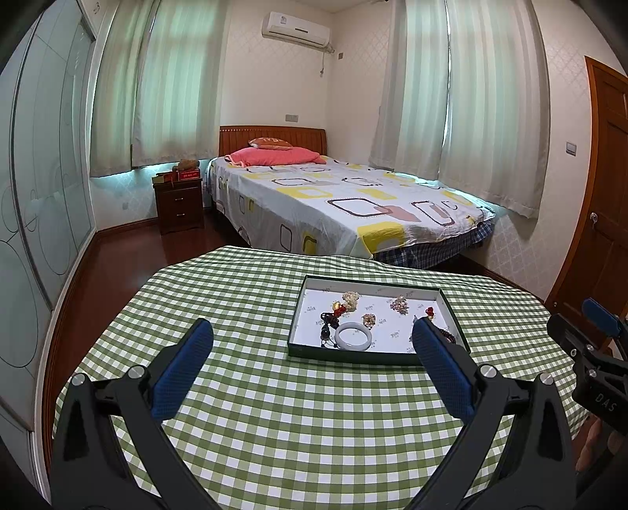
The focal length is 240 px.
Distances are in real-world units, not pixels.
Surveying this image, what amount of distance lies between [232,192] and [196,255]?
0.545 meters

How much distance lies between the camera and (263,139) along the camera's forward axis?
217.8 centimetres

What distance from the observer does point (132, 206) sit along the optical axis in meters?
1.914

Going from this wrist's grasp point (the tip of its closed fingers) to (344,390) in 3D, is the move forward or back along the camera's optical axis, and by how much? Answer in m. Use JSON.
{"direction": "forward", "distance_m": 0.192}

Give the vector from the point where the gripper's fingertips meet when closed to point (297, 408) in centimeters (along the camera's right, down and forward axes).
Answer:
(-2.2, 18.6, 16.1)

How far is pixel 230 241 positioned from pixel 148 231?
3.143ft

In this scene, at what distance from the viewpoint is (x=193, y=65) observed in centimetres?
159.5

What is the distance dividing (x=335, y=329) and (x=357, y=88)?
2.773 meters

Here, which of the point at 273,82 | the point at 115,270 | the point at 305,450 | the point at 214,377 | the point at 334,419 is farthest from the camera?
the point at 273,82

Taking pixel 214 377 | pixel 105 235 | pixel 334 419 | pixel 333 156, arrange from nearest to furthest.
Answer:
pixel 334 419 < pixel 214 377 < pixel 105 235 < pixel 333 156

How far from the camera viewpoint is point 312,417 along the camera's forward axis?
278mm

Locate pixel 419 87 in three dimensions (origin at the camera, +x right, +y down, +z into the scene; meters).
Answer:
(0.931, -1.455, 1.598)

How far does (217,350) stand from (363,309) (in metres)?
0.306

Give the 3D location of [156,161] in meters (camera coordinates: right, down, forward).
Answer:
(-1.492, -0.873, 1.814)

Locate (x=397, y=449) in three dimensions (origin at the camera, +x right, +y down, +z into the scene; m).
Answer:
(0.112, 0.262, 0.228)

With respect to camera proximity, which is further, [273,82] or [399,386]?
[273,82]

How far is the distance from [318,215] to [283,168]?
126.8 centimetres

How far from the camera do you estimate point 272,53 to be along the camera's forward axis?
2036mm

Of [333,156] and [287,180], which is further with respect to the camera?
[333,156]

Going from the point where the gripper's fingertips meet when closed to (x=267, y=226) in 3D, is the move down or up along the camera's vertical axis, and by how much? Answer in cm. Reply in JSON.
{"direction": "up", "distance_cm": 17.0}

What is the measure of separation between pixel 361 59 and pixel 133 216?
3.036 m

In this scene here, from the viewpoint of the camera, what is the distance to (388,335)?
1.422 ft

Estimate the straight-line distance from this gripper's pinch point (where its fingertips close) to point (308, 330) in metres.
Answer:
0.324

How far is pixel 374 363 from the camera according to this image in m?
0.367

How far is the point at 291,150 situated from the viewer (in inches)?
89.11

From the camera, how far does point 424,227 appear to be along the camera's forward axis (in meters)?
0.919

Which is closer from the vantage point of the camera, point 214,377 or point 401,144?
point 214,377
